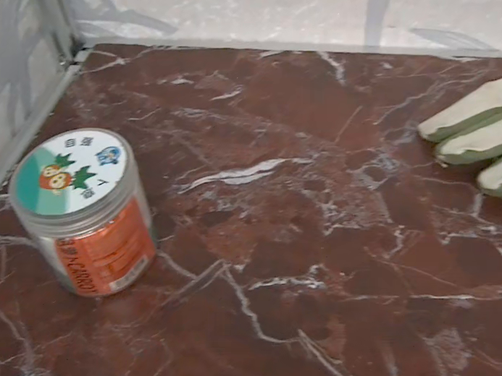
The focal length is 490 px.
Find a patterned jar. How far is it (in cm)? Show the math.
Location: (86, 215)
Opposite edges: (52, 138), (126, 286)
Size in the image = √((126 − 52)² + (286 − 138)²) = 165 px
True size ≈ 11.5 cm
Depth = focal length × true size / size in the image = 490 × 11.5 / 165 = 34.2 cm
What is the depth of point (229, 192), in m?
0.43
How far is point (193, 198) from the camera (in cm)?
42.7
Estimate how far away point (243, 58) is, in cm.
56.2
